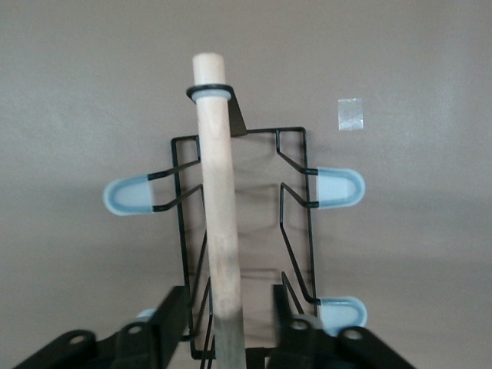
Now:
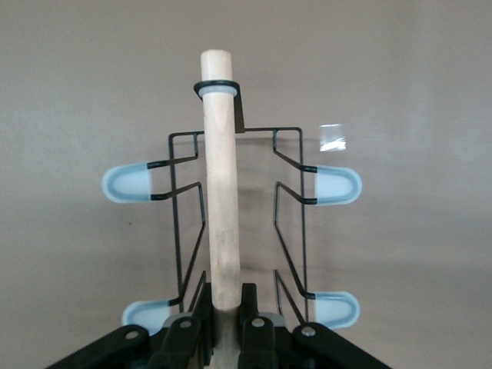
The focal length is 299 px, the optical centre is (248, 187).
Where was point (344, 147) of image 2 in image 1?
[362, 126]
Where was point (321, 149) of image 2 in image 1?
[339, 128]
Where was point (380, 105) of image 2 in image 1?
[407, 77]
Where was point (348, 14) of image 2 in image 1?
out of view
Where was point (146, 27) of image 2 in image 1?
out of view
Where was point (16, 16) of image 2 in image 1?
out of view
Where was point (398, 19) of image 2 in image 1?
out of view
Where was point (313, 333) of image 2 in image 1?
on the gripper
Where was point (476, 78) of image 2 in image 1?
out of view
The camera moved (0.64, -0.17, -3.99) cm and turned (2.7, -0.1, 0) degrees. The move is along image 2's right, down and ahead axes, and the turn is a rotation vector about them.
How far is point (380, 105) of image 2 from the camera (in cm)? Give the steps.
In image 1: (407, 77)
Lens distortion: small
Corrected for the turn = (407, 77) rotated by (-2.7, 0.1, 0) degrees = (405, 93)
Shift in x = 405 − 380 = 25 px
Pixels from centre = 405 − 248 = 157 px
Depth = (focal length × move right − pixels from centre × move ahead) ÷ shift = (299 × 0.64 − 157 × (-3.99)) ÷ 25 = (191.36 − (-626.43)) ÷ 25 = 817.79 ÷ 25 = 32.7 cm
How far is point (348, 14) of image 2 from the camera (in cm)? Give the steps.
In image 1: out of view, so can't triangulate
Estimated depth ≈ 32.9 cm
